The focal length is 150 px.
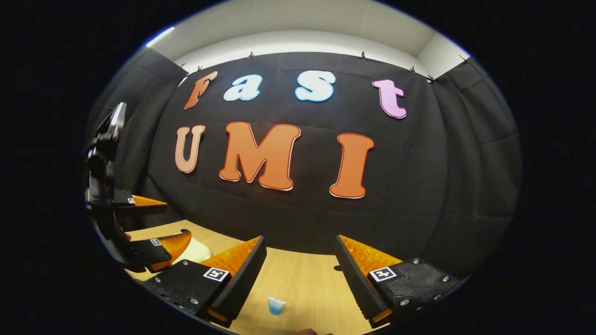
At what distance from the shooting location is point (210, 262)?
0.079 metres

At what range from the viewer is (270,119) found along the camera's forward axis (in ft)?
2.052

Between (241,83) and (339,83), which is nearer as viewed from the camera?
(339,83)

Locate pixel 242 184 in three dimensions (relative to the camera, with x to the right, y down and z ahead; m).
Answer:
(-0.262, 0.066, 0.638)

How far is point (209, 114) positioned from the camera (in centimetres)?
66.8

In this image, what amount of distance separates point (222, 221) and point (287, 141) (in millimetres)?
571

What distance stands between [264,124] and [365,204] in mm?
596

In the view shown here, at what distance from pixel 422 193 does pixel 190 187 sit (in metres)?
1.229

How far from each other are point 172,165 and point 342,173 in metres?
0.969

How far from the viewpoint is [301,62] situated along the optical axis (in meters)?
0.626

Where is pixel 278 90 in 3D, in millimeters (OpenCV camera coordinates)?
(-111, -455, 635)

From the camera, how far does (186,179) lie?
66.8 cm

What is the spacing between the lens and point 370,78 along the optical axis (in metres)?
0.567

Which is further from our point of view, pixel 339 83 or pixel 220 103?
pixel 220 103

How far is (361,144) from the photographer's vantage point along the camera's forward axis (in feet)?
1.921

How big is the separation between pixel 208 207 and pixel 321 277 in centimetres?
67.0

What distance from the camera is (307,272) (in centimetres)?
50.5

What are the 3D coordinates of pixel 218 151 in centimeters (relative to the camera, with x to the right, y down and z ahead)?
(-40.1, -10.8, 64.7)

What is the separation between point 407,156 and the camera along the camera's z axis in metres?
0.566

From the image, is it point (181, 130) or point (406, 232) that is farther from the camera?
point (181, 130)

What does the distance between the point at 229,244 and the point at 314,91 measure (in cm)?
94.9
